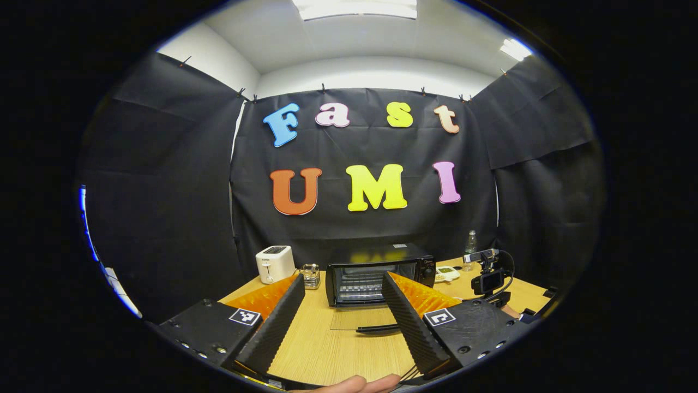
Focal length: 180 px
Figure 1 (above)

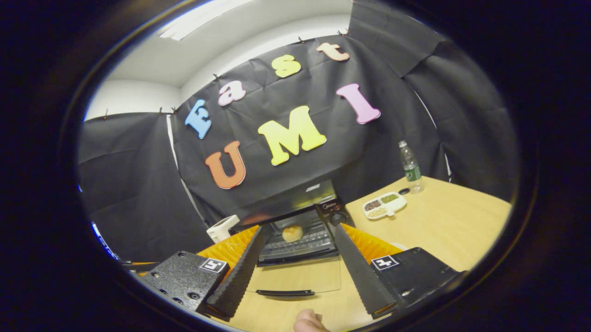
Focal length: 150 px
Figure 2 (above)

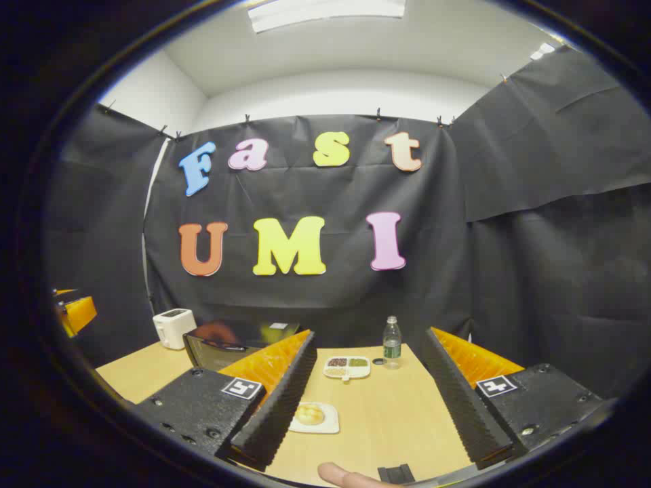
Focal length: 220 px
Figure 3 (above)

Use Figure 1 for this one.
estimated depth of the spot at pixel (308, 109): 97cm
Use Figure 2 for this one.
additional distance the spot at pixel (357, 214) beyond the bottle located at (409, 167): 12cm
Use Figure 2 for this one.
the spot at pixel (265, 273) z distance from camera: 36cm
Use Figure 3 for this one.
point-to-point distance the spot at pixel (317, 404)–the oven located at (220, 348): 32cm
